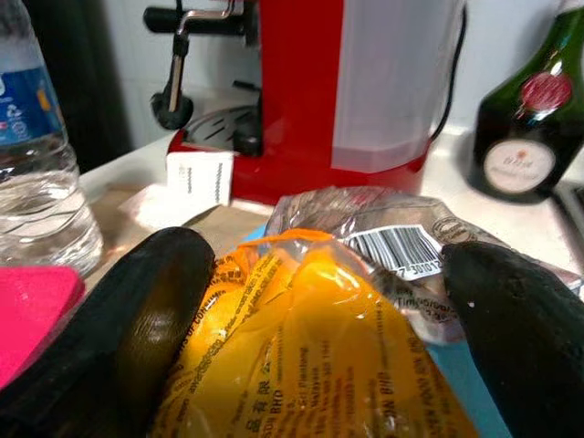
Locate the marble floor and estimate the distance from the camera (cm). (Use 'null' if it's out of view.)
null
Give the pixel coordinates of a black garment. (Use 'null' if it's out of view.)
null
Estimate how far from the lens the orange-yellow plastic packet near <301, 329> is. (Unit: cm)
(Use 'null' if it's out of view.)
roughly 8.4cm
